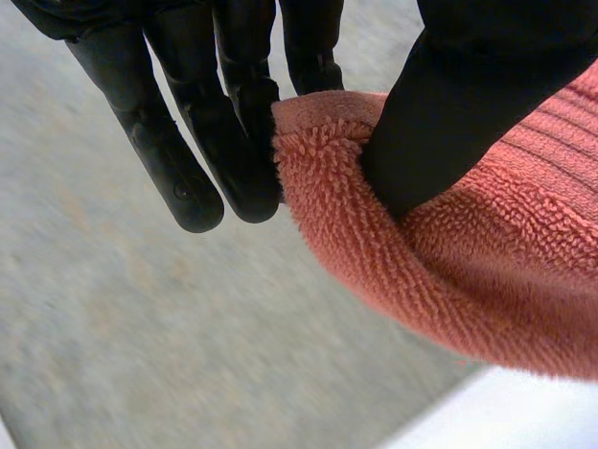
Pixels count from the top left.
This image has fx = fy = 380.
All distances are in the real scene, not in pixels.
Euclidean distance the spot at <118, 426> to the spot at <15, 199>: 39.2 centimetres
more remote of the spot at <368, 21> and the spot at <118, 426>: The spot at <368, 21>
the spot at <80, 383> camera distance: 56.7 centimetres
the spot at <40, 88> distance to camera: 62.6 centimetres
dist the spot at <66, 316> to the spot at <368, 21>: 74.0 centimetres
